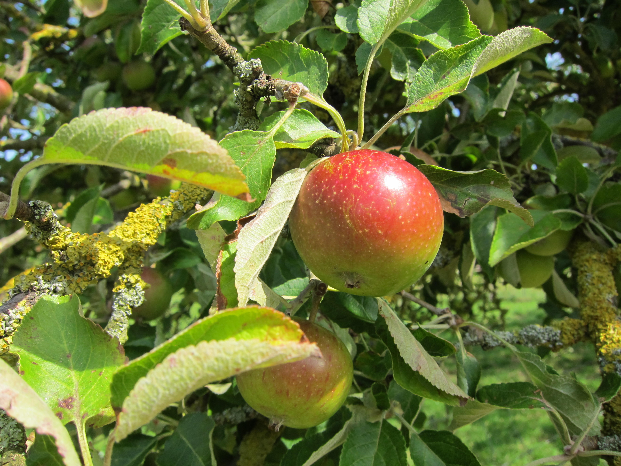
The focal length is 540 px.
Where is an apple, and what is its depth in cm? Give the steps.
Position in the image: (367, 223)
Opposite edges: (295, 203), (439, 244)
Size in the image = sqrt((439 - 295)^2 + (244 - 203)^2) = 150 px
Real size: about 6.8 cm
Depth = focal length * real size / size in the image = 540 * 6.8 / 150 = 24.5 cm
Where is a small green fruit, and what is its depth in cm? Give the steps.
Position in the image: (302, 383)
Opposite edges: (256, 409), (350, 356)
Size in the image = sqrt((350 - 256)^2 + (409 - 356)^2) = 108 px
Real size: about 5.4 cm
Depth = focal length * real size / size in the image = 540 * 5.4 / 108 = 27.0 cm
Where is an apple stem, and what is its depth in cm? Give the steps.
Position in the image: (317, 299)
Opposite edges: (310, 321), (322, 281)
Size in the image = sqrt((322 - 310)^2 + (321 - 281)^2) = 42 px
Real size: about 2.2 cm
Depth = focal length * real size / size in the image = 540 * 2.2 / 42 = 28.3 cm
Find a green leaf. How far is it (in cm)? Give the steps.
Position in the image: (144, 148)
Opposite edges: (57, 131), (238, 168)
Size in the image = sqrt((238 - 57)^2 + (168 - 131)^2) = 185 px
Real size: about 6.7 cm
Depth = focal length * real size / size in the image = 540 * 6.7 / 185 = 19.6 cm
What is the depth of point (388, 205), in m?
0.24
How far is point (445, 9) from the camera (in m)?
0.30
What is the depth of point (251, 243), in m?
0.23
